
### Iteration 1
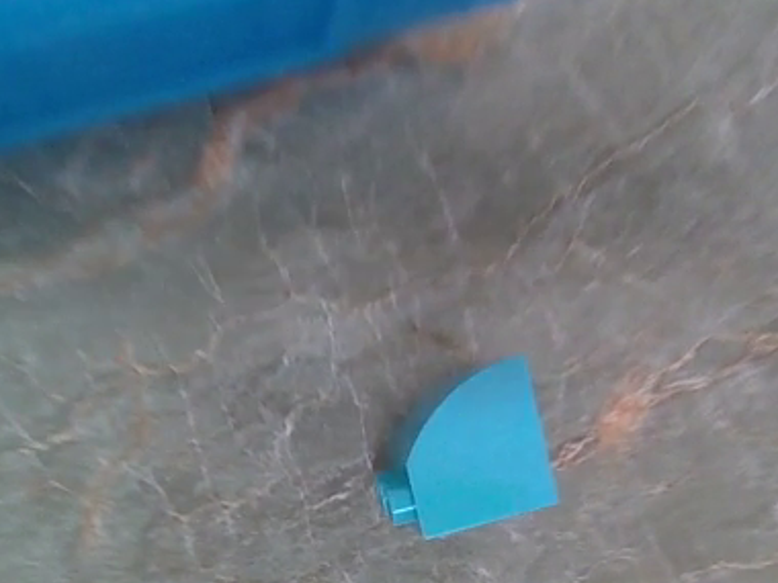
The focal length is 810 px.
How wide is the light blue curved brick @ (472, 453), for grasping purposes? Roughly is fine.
3 cm.


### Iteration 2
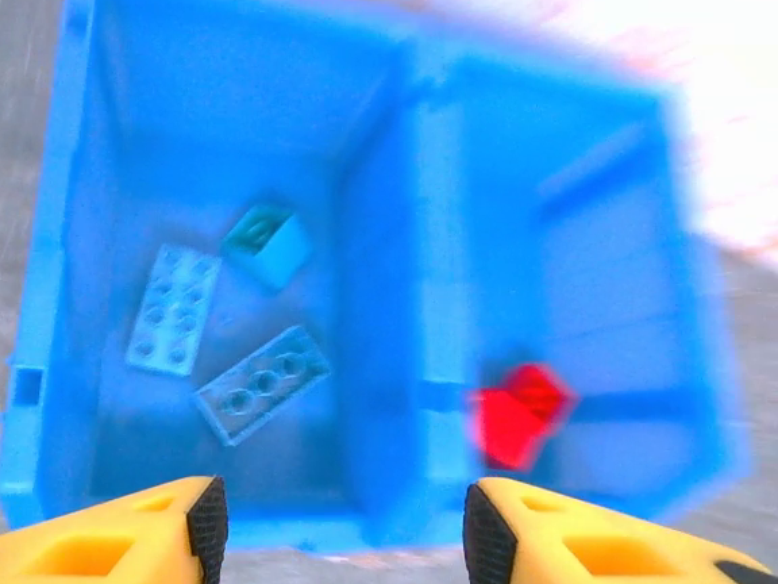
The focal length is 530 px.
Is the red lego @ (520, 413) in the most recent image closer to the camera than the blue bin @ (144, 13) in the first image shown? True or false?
False.

